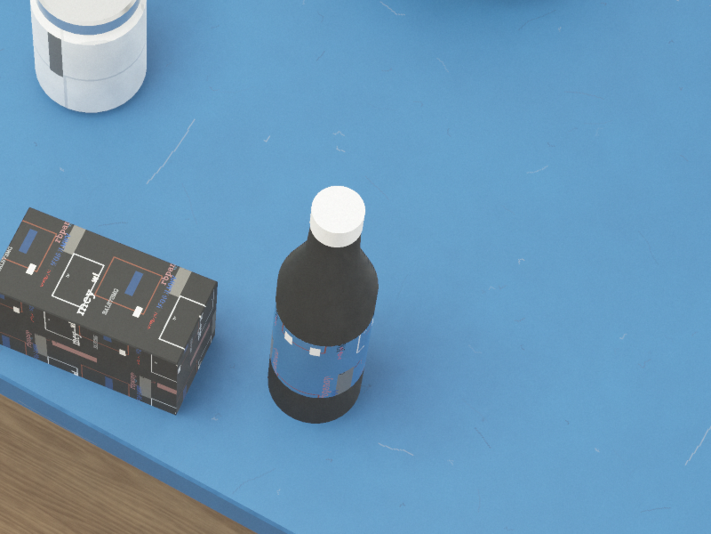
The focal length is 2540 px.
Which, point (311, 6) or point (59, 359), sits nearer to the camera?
point (59, 359)

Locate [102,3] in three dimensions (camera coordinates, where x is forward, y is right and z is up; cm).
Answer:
(160.8, -16.0, 16.7)

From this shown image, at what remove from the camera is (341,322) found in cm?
148.4

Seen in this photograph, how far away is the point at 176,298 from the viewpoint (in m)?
1.555

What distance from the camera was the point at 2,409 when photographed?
96.55 inches

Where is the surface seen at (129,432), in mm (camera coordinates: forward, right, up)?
(1597, -142, -104)

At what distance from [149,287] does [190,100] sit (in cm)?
19.8

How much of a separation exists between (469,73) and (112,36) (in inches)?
10.26

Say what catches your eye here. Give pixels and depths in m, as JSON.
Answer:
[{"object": "bottle", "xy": [323, 313], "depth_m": 1.477}]

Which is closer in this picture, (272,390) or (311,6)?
(272,390)

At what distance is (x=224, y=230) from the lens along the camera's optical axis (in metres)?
1.667

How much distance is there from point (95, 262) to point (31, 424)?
2.991ft

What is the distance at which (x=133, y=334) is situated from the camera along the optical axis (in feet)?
5.059

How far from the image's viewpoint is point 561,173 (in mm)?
1704

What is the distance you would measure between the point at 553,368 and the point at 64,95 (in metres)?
0.369

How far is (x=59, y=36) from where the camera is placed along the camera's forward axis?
5.306 ft

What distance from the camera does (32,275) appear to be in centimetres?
155.5
